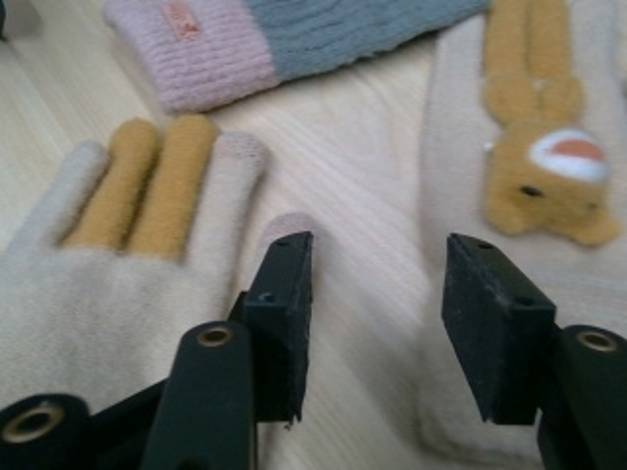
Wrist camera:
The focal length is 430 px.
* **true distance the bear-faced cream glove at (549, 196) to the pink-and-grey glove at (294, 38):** 12.1 cm.
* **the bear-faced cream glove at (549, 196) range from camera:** 12.3 cm.
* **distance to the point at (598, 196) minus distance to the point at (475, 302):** 4.1 cm.
